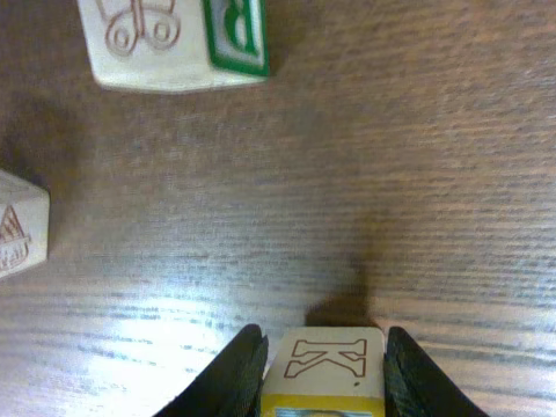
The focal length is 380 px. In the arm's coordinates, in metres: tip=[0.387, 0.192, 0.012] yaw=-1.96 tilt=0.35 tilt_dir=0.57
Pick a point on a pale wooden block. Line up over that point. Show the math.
Pale wooden block: at (2, 206)
Going straight down, the gripper lands at: (321, 345)
Error right in the image ≈ -0.112 m
Error up in the image ≈ 0.028 m
Image right, in the arm's axes = (cos(yaw), sin(yaw)) = (cos(-1.96), sin(-1.96)) = (-0.379, -0.925)
Image up, in the arm's axes = (-sin(yaw), cos(yaw)) = (0.925, -0.379)
Move = error right × image right + error up × image up = -0.112 × (-0.379, -0.925) + 0.028 × (0.925, -0.379) = (0.068, 0.093) m
Target = tip + move = (0.387, 0.192) + (0.068, 0.093) = (0.455, 0.285) m
Distance to move = √(0.068² + 0.093²) = 0.115 m
Lined up already (within 0.02 m)? 0.115 ≥ 0.02, so no
